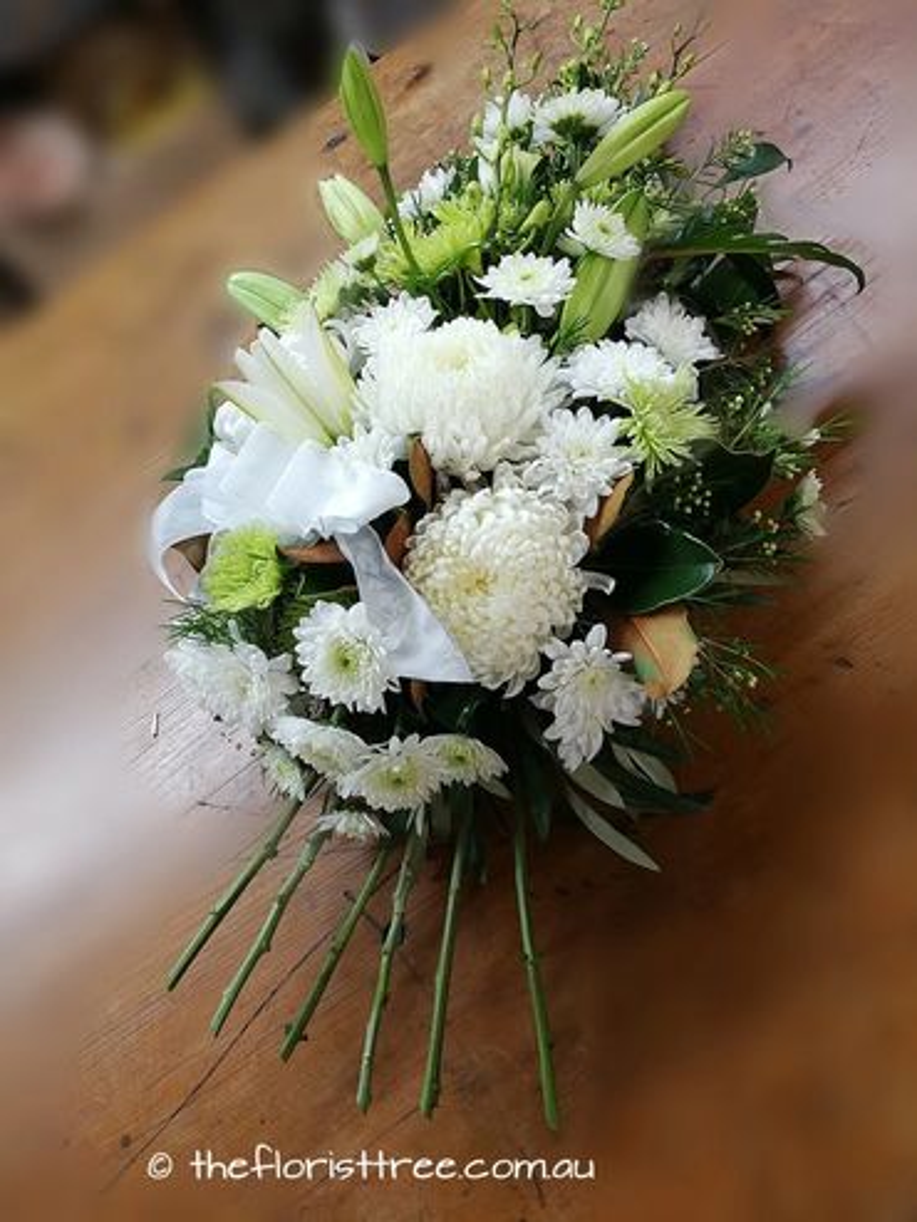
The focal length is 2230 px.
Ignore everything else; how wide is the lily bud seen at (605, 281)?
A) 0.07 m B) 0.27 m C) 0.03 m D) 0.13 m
C
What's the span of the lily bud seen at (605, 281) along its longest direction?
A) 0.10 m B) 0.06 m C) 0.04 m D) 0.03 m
A
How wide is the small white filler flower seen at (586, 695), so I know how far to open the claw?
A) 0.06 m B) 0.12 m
A
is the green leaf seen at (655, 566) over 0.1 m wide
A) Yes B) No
B
